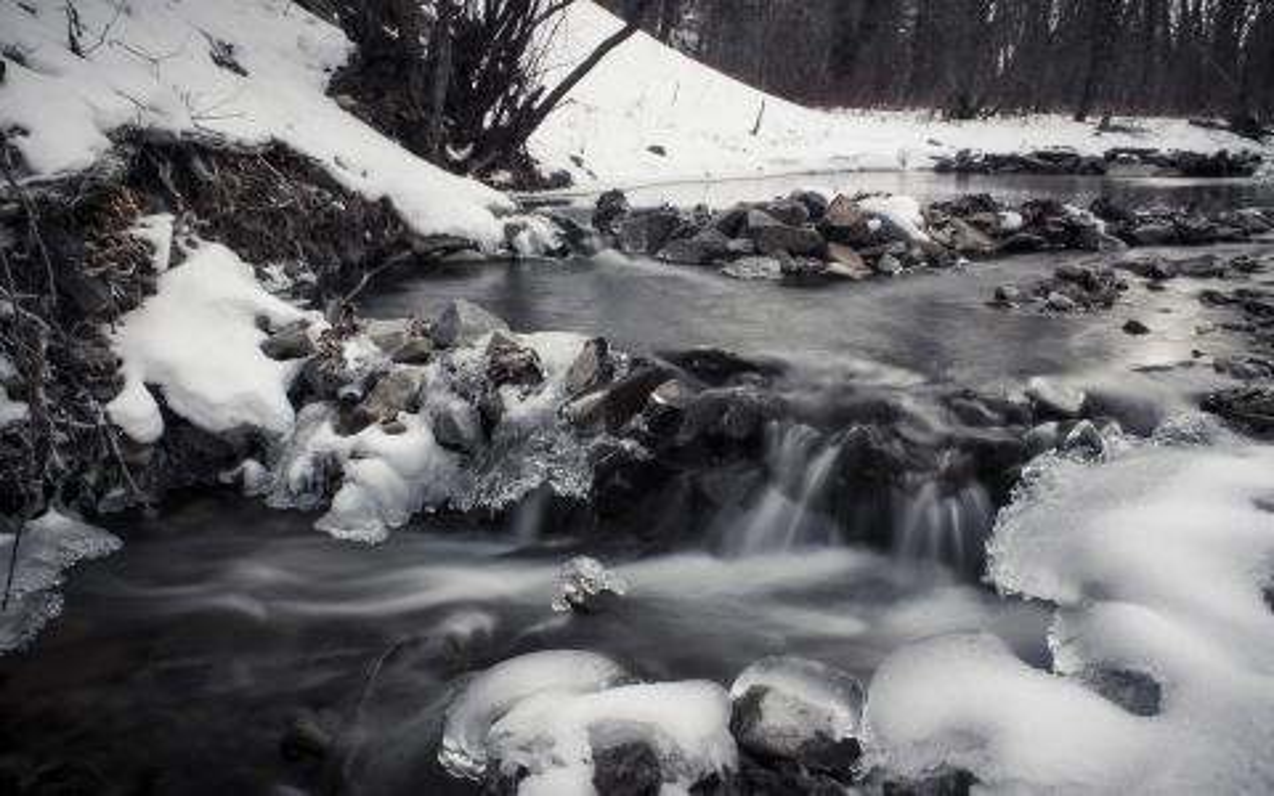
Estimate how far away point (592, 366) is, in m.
4.428
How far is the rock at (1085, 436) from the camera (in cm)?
390.6
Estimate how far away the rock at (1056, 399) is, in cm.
433.2
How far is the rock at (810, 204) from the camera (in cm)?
859.4
